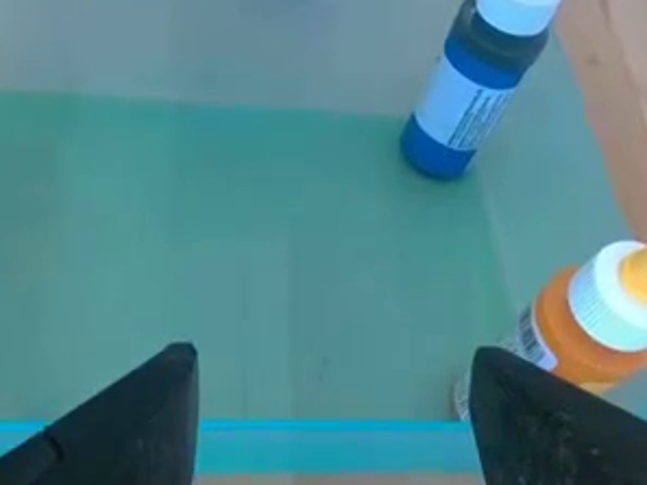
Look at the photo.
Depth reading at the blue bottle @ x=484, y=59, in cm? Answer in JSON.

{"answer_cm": 27.4}

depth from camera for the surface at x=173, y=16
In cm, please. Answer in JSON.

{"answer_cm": 29.2}

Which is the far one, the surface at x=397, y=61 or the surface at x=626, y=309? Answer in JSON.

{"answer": "surface at x=397, y=61"}

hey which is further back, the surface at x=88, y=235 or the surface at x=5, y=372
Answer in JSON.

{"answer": "surface at x=88, y=235"}

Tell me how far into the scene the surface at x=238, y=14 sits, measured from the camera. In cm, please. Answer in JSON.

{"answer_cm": 29.6}

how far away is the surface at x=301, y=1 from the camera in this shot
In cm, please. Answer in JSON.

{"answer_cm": 29.5}

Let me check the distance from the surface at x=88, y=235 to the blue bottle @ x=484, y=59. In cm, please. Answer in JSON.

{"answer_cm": 16.6}

